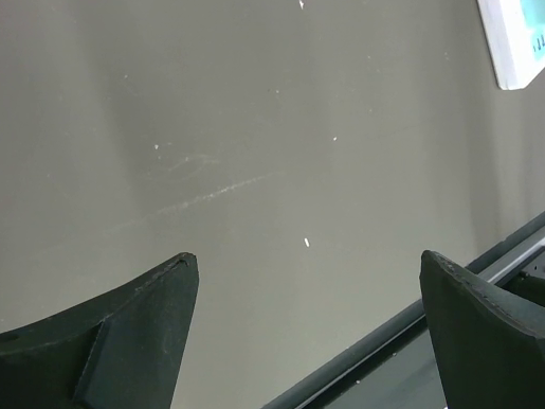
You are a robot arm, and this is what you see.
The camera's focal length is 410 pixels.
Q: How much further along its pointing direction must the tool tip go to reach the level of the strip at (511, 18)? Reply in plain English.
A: 35.1 cm forward.
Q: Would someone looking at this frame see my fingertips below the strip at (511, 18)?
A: Yes.
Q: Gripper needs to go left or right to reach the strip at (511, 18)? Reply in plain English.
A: Right for the strip at (511, 18).
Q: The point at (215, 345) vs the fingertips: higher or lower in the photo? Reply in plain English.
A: The point at (215, 345) is lower in the photo.
